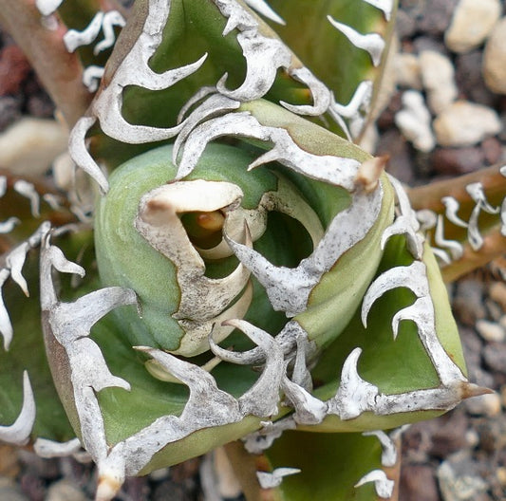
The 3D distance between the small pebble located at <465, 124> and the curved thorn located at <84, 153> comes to 15 cm.
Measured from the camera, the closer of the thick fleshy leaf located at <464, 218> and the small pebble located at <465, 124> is the thick fleshy leaf.
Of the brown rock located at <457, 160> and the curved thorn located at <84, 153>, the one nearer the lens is the curved thorn.
